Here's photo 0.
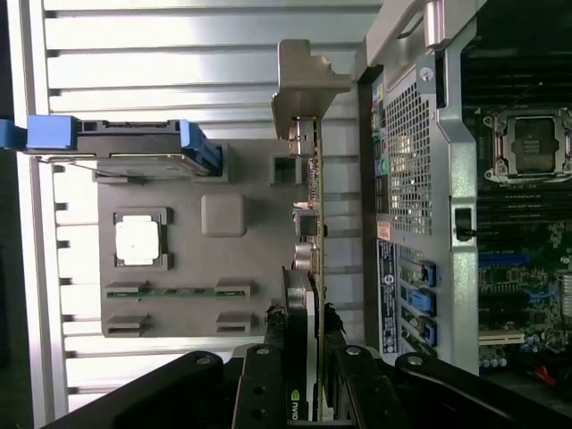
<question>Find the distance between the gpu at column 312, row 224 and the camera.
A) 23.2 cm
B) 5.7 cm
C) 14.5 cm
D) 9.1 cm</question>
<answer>C) 14.5 cm</answer>
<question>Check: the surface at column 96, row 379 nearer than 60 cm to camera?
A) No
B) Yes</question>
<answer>B) Yes</answer>
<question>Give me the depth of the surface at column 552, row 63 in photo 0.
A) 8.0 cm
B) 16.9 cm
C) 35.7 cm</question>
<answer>C) 35.7 cm</answer>
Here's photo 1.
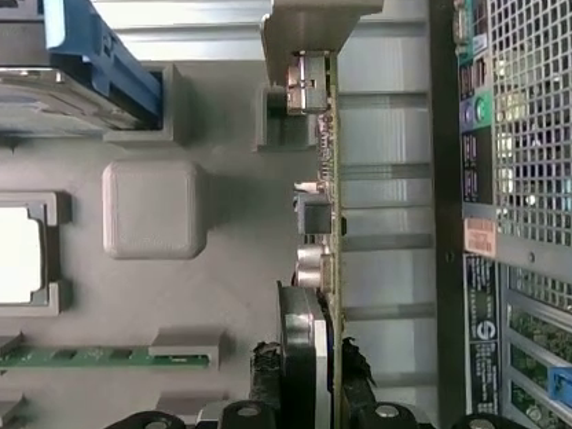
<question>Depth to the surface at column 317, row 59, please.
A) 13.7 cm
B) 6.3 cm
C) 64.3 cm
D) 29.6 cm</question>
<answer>A) 13.7 cm</answer>
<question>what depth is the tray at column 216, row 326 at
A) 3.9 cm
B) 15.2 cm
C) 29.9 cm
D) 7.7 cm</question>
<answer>C) 29.9 cm</answer>
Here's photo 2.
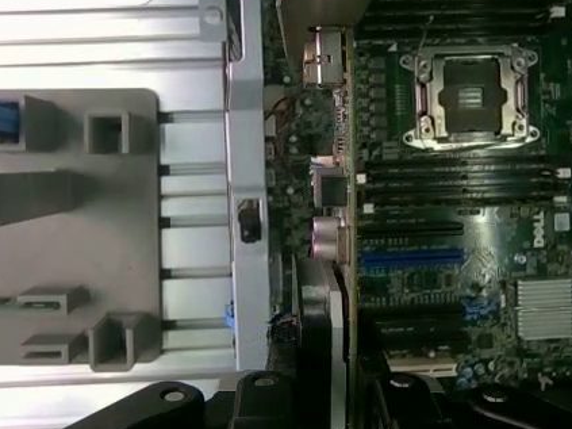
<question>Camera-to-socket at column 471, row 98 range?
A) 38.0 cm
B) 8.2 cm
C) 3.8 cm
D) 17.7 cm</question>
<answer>A) 38.0 cm</answer>
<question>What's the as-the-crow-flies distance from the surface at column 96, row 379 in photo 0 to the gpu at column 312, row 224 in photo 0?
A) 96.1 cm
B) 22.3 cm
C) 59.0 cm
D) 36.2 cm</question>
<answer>D) 36.2 cm</answer>
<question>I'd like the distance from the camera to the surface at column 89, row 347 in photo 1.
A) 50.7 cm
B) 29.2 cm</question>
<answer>B) 29.2 cm</answer>
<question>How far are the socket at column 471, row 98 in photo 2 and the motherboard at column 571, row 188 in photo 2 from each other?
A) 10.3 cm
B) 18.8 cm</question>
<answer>A) 10.3 cm</answer>
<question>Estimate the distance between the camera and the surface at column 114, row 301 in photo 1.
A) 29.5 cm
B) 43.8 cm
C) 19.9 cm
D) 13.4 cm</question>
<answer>A) 29.5 cm</answer>
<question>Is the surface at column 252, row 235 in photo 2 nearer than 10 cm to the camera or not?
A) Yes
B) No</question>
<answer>B) No</answer>
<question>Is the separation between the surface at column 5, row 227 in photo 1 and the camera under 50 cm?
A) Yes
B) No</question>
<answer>A) Yes</answer>
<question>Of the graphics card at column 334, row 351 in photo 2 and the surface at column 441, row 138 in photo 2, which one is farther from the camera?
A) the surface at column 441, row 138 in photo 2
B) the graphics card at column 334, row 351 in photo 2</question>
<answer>A) the surface at column 441, row 138 in photo 2</answer>
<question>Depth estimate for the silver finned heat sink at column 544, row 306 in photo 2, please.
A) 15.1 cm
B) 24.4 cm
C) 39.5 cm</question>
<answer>C) 39.5 cm</answer>
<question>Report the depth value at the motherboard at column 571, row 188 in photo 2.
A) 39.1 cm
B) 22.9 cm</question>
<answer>A) 39.1 cm</answer>
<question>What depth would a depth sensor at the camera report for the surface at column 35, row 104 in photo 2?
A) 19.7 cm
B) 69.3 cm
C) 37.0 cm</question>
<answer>C) 37.0 cm</answer>
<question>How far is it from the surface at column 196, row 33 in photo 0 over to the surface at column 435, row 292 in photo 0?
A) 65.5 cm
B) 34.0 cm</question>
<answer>B) 34.0 cm</answer>
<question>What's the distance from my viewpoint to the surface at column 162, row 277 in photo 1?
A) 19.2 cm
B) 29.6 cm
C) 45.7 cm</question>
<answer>B) 29.6 cm</answer>
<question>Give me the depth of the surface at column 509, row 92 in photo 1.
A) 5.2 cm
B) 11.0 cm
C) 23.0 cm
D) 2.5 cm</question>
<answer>C) 23.0 cm</answer>
